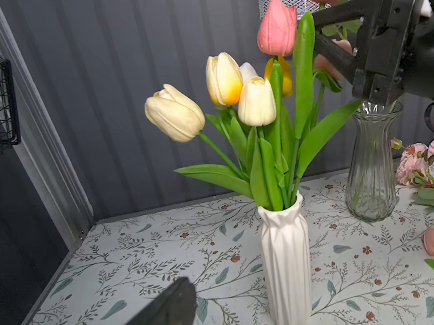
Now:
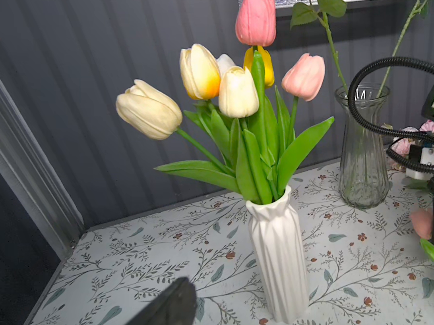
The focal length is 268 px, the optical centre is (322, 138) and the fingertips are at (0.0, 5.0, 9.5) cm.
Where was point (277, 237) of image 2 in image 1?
[286, 244]
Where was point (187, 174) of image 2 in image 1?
[204, 177]
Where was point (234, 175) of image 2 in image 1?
[248, 181]
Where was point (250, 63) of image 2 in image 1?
[270, 73]
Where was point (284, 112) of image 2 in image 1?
[299, 122]
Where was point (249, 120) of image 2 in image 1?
[266, 129]
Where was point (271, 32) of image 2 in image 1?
[290, 43]
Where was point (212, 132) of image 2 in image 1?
[230, 137]
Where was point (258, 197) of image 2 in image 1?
[269, 204]
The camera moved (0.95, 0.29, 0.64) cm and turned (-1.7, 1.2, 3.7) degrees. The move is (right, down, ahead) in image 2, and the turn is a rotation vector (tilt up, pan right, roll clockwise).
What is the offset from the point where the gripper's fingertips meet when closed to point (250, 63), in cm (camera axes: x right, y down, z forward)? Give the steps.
Match in image 1: (270, 73)
Lens distortion: small, but non-square pixels can throw off triangulation
Depth ~ 27.3 cm
Right of the camera ~ -7.4 cm
Down from the camera ~ -7.2 cm
From the fingertips = (right, down, depth) - fingertips = (-7.4, -7.2, 27.3) - (0.0, 5.0, 9.5) = (-7.4, -12.2, 17.8) cm
Between the fingers? no
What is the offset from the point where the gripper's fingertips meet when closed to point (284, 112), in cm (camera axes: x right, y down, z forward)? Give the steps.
Match in image 1: (299, 122)
Lens distortion: small
With the camera's turn undone = (299, 122) rotated by (1.7, -1.2, -3.7) degrees = (292, 116)
Shift in x = 292 - 284 = 8 px, too small to triangulate
Depth ~ 28.5 cm
Right of the camera ~ -4.1 cm
Down from the camera ~ -2.5 cm
From the fingertips = (right, down, depth) - fingertips = (-4.1, -2.5, 28.5) - (0.0, 5.0, 9.5) = (-4.1, -7.5, 19.0) cm
Between the fingers? no
